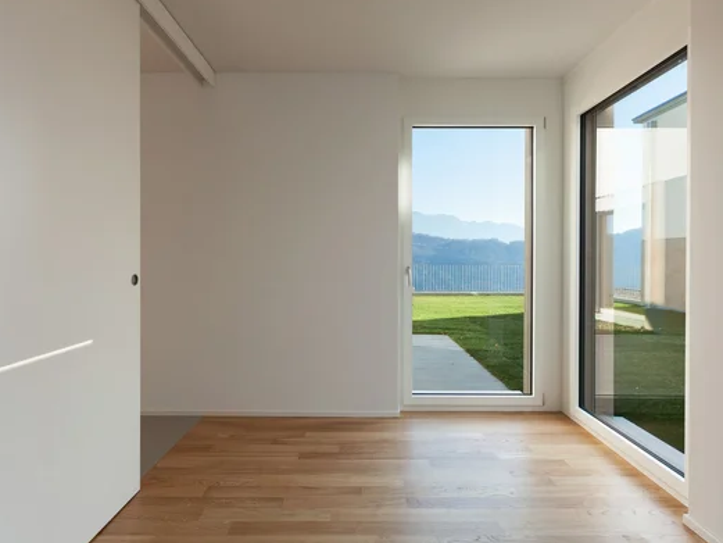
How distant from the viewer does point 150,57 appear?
12.5ft

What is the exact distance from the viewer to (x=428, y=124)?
4391mm

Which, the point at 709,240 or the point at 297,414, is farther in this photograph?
the point at 297,414

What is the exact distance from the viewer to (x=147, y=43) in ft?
11.7

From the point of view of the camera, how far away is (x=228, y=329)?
13.8 ft

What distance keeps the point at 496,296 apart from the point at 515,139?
129cm

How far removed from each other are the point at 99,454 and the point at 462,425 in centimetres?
253

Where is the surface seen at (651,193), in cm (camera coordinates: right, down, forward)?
(168, -45, 319)

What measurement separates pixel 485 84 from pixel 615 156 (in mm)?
1248

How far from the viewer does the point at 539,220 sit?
4388 millimetres

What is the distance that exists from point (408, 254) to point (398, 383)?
1.04 m

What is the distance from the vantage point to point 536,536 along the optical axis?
93.9 inches

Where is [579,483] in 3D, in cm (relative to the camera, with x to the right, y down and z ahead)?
(118, 115, 296)

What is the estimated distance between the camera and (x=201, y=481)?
294cm

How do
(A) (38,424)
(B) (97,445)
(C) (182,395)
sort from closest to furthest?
(A) (38,424)
(B) (97,445)
(C) (182,395)

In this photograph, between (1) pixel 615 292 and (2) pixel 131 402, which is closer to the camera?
(2) pixel 131 402

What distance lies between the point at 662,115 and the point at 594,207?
3.17 ft

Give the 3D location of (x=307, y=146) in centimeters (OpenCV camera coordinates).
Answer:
(-42, -98, 421)

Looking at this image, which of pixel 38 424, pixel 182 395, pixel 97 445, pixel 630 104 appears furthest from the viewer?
pixel 182 395

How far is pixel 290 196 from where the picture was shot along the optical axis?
4.21 metres

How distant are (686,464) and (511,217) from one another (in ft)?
7.44

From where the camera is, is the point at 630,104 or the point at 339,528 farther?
the point at 630,104

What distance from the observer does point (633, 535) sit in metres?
2.42
